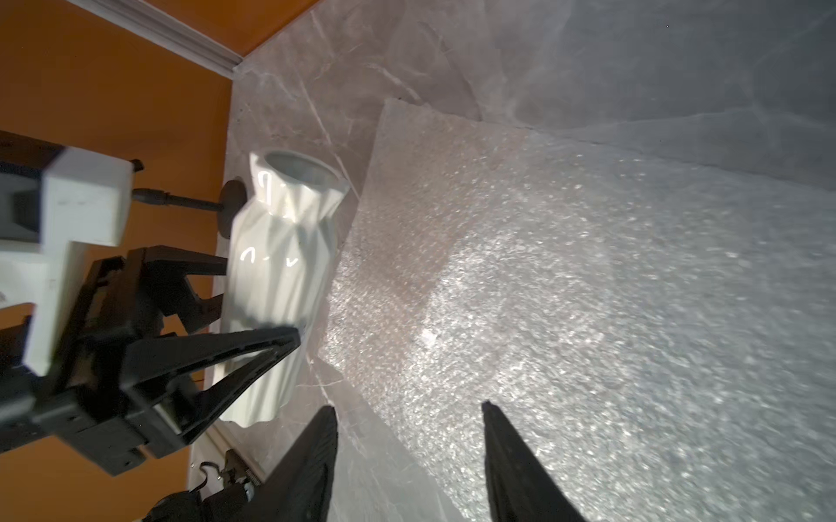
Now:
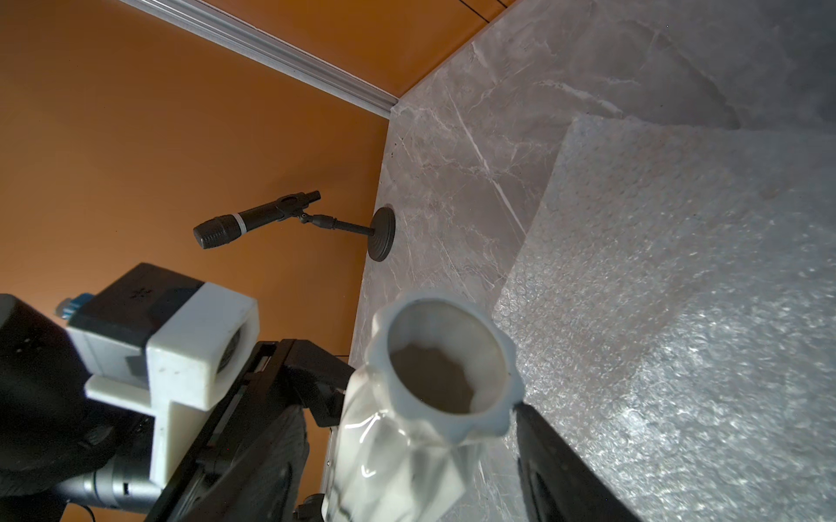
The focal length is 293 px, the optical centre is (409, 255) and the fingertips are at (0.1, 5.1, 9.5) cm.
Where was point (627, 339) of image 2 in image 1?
[424, 279]
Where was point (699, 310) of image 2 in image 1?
[460, 250]
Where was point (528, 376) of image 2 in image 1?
[366, 323]
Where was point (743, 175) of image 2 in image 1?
[481, 154]
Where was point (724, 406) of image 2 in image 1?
[472, 313]
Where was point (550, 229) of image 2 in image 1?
[376, 197]
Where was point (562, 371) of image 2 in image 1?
[388, 313]
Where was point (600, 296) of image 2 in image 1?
[410, 249]
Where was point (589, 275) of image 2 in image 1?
[403, 234]
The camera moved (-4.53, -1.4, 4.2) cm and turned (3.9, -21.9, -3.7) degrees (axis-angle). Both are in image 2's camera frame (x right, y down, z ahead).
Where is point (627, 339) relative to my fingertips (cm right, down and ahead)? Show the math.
In image 1: (424, 279)
Lens distortion: small
With the camera's turn undone = (424, 279) rotated by (-3.9, 21.9, 3.7) degrees = (543, 308)
Disparity in x = 543 - 627 = -84 px
Pixels from centre = 543 - 409 = 134 px
Depth = (focal length × move right - pixels from centre × move ahead) / disparity = (293 × (-4.53) - 134 × 4.2) / (-84) = (-1327.29 - 562.8) / (-84) = -1890.09 / (-84) = 22.5 cm
Right of the camera ≈ 16.8 cm
Down from the camera ≈ 6.1 cm
Offset = (right, down, depth) - fingertips = (16.8, 6.1, 22.5) - (0.1, 5.1, 9.5) = (16.7, 1.0, 13.0) cm
Is that point where the fingertips would close? no
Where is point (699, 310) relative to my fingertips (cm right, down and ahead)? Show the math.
In image 1: (460, 250)
Lens distortion: small
With the camera's turn undone = (460, 250) rotated by (-3.9, 21.9, 3.7) degrees = (590, 279)
Disparity in x = 590 - 699 = -109 px
Pixels from centre = 590 - 409 = 181 px
Depth = (focal length × move right - pixels from centre × move ahead) / disparity = (293 × (-4.53) - 181 × 4.2) / (-109) = (-1327.29 - 760.2) / (-109) = -2087.49 / (-109) = 19.2 cm
Right of the camera ≈ 19.0 cm
Down from the camera ≈ 3.4 cm
Offset = (right, down, depth) - fingertips = (19.0, 3.4, 19.2) - (0.1, 5.1, 9.5) = (18.9, -1.7, 9.7) cm
Is that point where the fingertips would close? no
